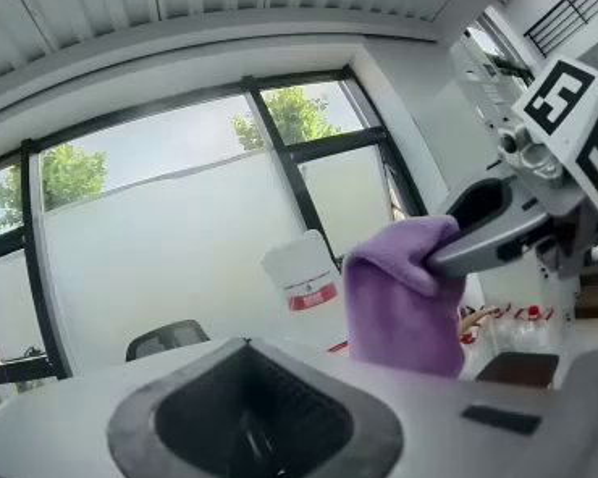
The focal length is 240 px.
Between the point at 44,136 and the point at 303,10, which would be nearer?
the point at 44,136

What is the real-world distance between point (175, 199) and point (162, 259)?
37.2 centimetres

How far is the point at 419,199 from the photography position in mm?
1784

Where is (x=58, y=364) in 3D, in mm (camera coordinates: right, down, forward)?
(-1286, 769, 891)

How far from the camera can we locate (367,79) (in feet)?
5.710

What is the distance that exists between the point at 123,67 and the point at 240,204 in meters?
1.130

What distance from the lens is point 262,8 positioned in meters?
1.237

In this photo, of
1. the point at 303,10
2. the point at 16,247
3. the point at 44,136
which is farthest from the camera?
the point at 303,10

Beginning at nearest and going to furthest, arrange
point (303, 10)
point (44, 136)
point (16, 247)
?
point (16, 247) → point (44, 136) → point (303, 10)

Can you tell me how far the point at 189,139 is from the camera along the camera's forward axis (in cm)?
140.1

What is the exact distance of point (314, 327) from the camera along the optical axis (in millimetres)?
929

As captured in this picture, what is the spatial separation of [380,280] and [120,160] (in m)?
1.664

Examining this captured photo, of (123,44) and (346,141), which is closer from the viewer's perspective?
(123,44)

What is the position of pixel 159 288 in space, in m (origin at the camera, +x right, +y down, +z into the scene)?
(-0.782, 0.301, 1.235)

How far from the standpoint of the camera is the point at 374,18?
1593mm

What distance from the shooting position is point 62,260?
1.046 m

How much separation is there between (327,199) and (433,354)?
4.894ft

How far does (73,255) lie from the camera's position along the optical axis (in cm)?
107.6

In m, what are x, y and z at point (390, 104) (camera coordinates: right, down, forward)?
(0.717, -0.977, 1.670)

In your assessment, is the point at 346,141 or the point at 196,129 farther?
the point at 346,141

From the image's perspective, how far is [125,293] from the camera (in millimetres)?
1166

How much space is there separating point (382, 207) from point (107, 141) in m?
2.020

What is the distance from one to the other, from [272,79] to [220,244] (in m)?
1.298
